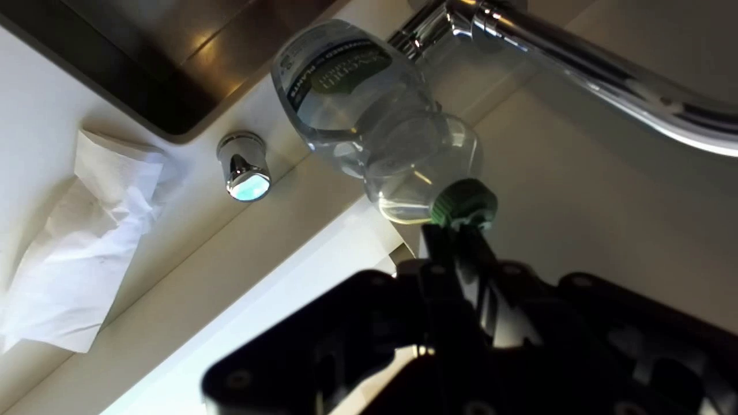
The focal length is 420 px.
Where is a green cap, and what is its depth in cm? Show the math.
Location: (464, 205)
Endpoints: (433, 203), (497, 202)
Size in pixels = √((497 − 433)² + (203 − 202)²) = 64 px
Actual size ≈ 2.8 cm
Depth = focal length × actual size ÷ size in pixels = 420 × 2.8 ÷ 64 = 18.4 cm
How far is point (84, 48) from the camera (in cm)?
41.6
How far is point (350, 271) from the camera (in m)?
0.463
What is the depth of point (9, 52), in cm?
29.6
